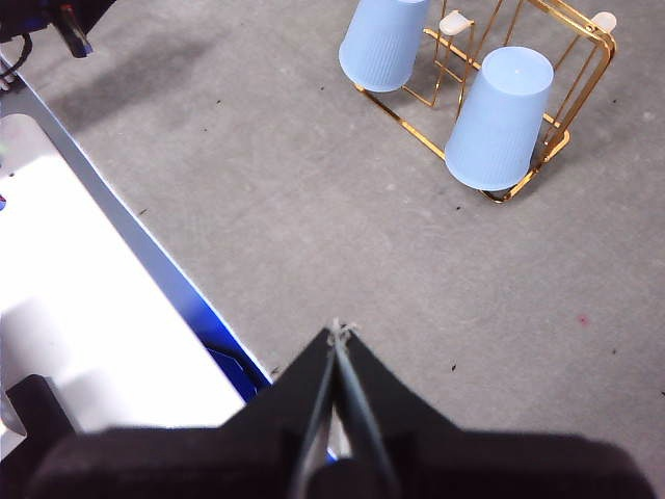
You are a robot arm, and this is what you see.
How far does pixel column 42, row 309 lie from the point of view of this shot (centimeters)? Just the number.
44.4
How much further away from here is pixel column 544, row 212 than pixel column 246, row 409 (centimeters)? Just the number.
40.1
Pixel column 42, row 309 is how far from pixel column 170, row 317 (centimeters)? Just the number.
12.2
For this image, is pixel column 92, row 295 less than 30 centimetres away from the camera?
nope
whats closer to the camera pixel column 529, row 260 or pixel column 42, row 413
pixel column 42, row 413
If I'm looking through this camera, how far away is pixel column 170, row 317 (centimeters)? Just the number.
44.2
